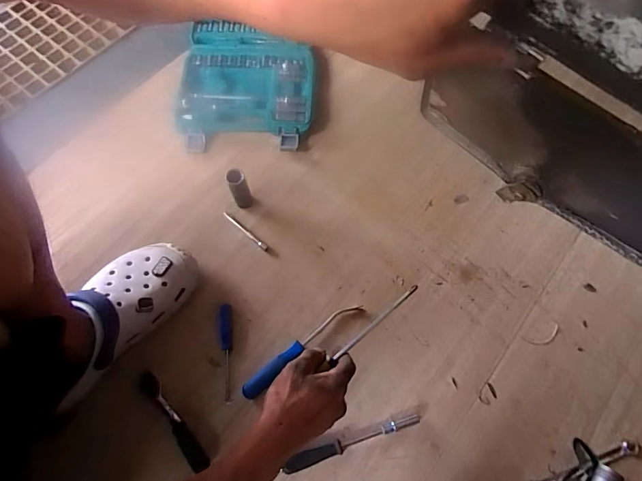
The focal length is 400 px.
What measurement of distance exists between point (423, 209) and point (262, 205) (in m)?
0.260

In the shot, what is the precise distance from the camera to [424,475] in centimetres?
49.7

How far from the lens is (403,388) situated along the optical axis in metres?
0.538

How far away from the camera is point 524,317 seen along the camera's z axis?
57.6 cm

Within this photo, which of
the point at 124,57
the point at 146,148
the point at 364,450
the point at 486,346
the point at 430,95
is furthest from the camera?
the point at 124,57

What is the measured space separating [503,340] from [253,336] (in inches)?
13.98

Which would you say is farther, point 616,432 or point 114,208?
point 114,208

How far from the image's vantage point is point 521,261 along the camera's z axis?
1.994 feet

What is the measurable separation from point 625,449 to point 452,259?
0.313 metres

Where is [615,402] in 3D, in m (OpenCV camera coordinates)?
(0.385, 0.212, 0.523)

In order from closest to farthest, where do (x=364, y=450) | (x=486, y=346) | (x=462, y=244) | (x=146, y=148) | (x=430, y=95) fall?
(x=430, y=95) < (x=364, y=450) < (x=486, y=346) < (x=462, y=244) < (x=146, y=148)

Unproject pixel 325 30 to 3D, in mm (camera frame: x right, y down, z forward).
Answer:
(3, -123, 235)

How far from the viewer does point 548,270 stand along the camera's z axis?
1.971 feet

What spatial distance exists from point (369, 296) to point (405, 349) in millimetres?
90

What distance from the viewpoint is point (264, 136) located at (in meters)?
0.690

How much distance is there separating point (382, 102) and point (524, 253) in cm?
35.9

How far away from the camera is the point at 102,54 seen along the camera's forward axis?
79.2 cm

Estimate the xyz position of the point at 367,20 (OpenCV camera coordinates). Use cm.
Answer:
(2.6, -12.3, 22.3)

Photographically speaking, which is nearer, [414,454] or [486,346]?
[414,454]

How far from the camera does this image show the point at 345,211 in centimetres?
64.6

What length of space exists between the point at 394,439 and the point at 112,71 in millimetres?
811

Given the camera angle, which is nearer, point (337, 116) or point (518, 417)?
point (518, 417)

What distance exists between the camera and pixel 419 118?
71.5cm
